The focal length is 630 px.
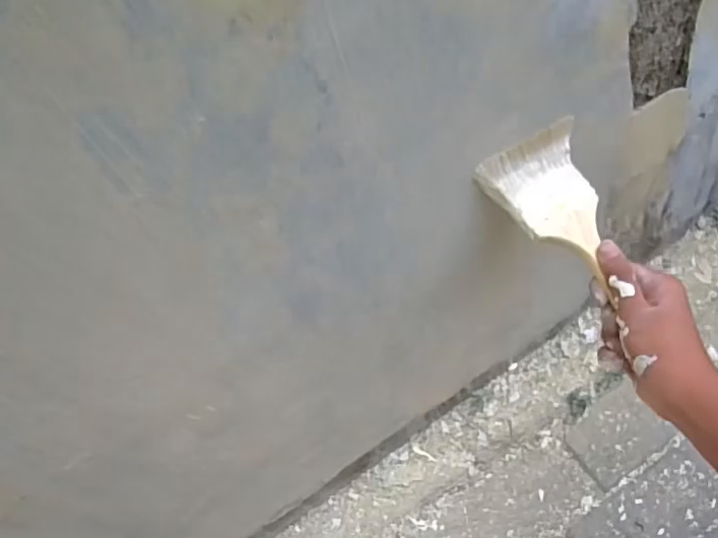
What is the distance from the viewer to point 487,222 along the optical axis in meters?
0.49

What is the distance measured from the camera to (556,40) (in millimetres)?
386

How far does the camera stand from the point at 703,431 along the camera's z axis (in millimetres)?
358

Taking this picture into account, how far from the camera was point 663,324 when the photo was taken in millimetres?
399

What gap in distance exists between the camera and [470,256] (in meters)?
0.51

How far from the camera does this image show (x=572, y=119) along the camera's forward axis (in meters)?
0.45

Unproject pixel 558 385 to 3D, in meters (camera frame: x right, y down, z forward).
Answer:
(0.227, 0.130, 0.679)

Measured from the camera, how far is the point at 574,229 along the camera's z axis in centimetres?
44.6

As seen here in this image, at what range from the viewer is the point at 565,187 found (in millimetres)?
453

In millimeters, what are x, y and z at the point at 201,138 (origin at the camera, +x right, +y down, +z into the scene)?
(-81, -68, 309)

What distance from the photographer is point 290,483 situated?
2.002 feet
